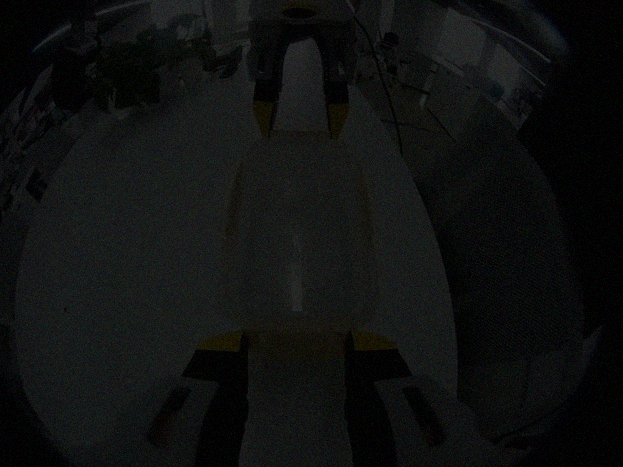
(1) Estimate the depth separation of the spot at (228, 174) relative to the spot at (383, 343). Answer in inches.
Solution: 7
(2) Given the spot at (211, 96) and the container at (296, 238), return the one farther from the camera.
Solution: spot at (211, 96)
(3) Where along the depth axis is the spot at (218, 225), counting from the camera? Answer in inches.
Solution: 9
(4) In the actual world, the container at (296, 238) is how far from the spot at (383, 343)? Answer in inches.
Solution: 6
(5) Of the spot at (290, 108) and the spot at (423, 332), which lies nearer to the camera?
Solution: spot at (423, 332)
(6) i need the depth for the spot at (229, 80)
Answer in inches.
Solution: 18
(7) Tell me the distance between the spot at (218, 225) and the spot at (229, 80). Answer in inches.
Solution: 21
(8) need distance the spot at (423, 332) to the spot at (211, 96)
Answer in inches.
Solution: 25
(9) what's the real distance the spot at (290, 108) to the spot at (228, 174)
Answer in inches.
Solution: 8
